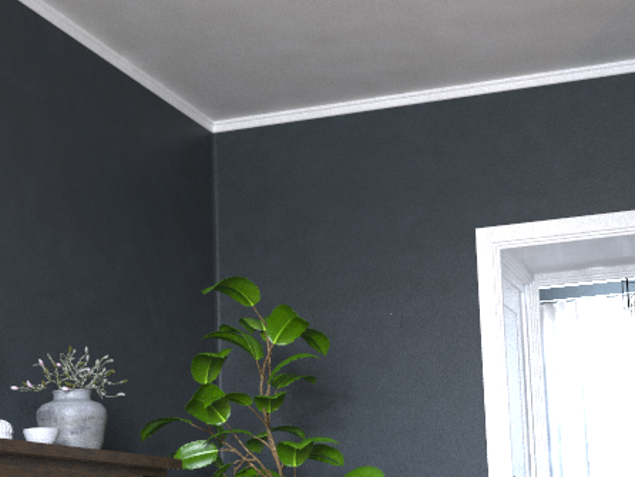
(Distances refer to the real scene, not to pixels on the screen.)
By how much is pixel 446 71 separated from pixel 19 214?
7.12 feet

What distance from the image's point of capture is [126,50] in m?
5.72

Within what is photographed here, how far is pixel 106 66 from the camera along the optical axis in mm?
5674

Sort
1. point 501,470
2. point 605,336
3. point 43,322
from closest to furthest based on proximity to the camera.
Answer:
point 43,322, point 501,470, point 605,336

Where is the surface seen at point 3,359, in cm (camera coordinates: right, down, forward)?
(-113, 44, 466)

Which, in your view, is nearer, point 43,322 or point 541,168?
point 43,322

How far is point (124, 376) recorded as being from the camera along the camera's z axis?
5.46 metres

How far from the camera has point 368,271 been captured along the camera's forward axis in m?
6.16

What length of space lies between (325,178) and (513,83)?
3.40 feet

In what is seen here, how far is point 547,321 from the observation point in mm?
10397

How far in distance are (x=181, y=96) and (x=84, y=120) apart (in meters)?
0.90

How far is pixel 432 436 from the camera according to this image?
5.86 meters

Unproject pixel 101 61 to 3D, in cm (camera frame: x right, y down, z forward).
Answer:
(-92, -75, 564)

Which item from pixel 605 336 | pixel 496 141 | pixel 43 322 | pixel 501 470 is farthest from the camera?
pixel 605 336

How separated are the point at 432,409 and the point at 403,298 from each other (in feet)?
1.83

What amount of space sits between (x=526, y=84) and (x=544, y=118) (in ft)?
0.64

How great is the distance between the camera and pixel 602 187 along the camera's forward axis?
19.1ft

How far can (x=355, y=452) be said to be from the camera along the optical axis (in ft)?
19.6

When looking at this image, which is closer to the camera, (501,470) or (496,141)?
(501,470)

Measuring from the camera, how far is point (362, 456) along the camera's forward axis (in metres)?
5.97

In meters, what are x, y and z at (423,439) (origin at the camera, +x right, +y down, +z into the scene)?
(0.50, 0.94, 5.87)

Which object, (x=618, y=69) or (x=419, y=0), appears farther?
(x=618, y=69)

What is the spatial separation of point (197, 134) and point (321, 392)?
1.44 m
